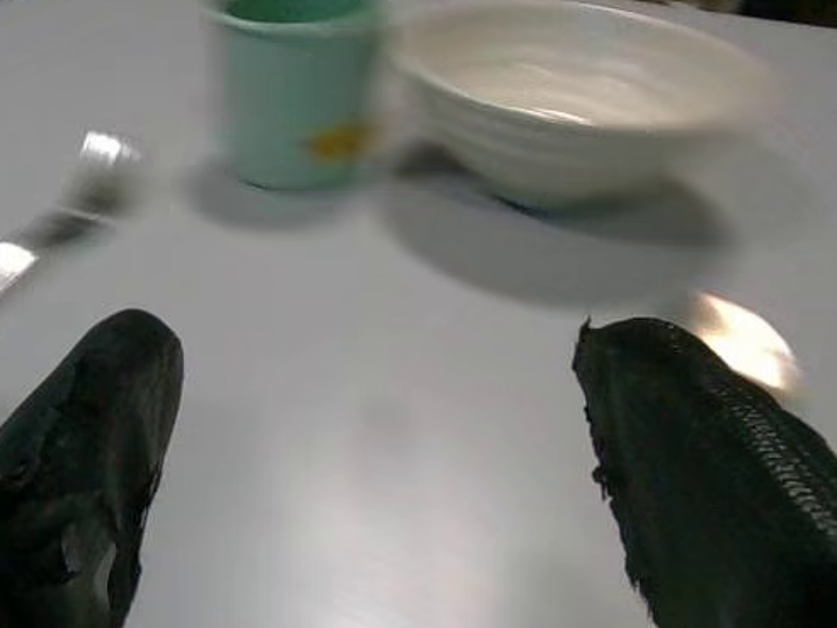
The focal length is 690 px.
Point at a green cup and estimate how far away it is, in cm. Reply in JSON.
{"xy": [295, 79], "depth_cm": 30.0}
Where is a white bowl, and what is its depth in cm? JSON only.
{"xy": [577, 96], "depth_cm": 37.1}
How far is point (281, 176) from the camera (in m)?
0.332
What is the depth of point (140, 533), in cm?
8.2
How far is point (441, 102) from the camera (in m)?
0.296
